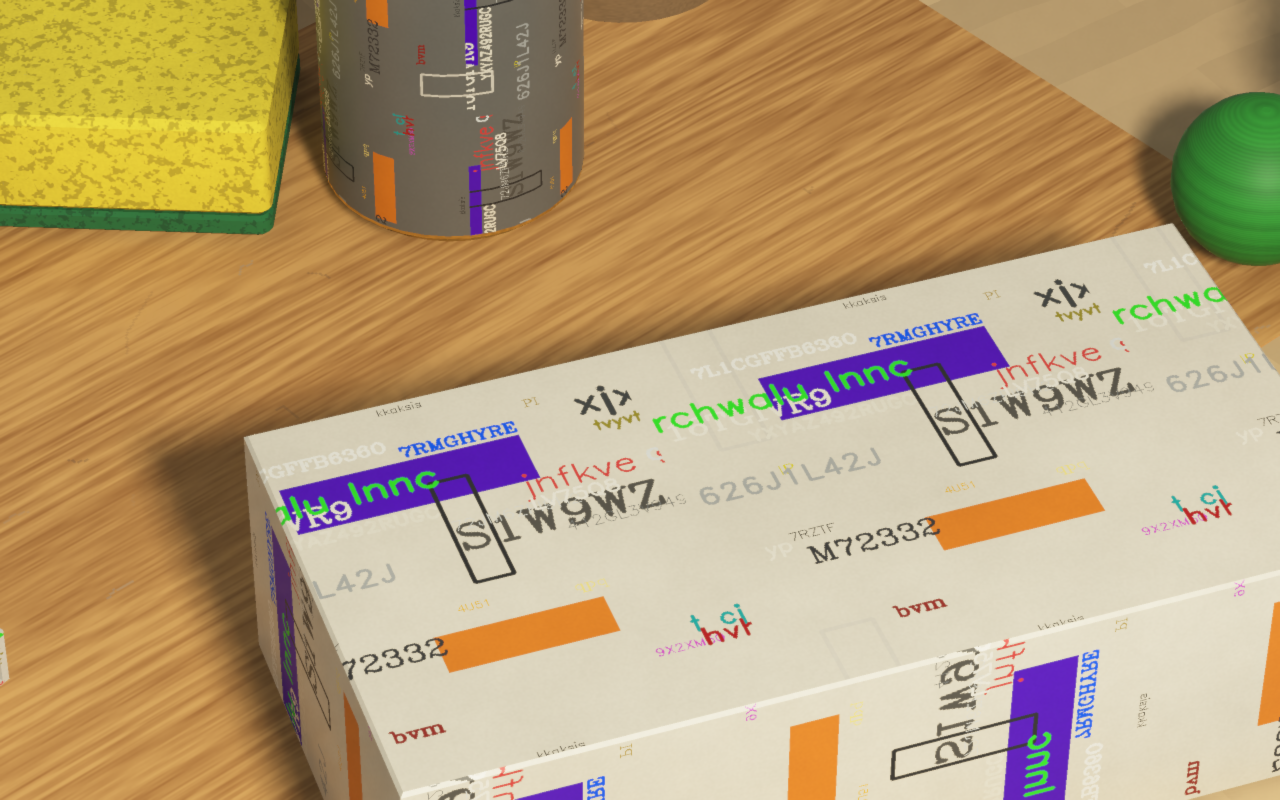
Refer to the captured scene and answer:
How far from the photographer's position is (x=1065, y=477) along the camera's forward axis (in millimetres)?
950

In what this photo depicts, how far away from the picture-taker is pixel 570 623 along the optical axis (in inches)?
36.05

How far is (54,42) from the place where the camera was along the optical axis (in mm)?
1112

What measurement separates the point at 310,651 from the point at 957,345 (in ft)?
0.524

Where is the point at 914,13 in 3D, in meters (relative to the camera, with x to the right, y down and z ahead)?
(0.073, -0.103, 1.181)

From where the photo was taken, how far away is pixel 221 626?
39.61 inches

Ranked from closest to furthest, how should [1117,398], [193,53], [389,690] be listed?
[389,690] < [1117,398] < [193,53]

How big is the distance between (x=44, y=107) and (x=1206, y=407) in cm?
30.6

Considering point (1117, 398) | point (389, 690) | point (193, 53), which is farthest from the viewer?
point (193, 53)

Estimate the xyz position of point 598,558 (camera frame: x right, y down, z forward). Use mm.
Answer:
(-9, 33, 930)

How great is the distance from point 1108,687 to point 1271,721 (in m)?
0.047

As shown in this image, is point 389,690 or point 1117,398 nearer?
point 389,690

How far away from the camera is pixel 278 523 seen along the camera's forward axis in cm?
94.2

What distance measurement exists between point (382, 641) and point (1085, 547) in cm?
14.9

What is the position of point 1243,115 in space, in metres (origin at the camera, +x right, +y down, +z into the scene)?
(0.147, -0.069, 1.080)

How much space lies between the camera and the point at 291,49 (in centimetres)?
113.8

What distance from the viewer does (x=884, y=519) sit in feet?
3.082

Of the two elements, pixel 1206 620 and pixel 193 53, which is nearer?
pixel 1206 620

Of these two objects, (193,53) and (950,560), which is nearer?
(950,560)

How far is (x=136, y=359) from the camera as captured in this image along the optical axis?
1.075 metres

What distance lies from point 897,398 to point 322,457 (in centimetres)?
12.6

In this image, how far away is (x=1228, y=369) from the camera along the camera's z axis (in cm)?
97.6

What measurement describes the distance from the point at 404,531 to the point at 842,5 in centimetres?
29.9
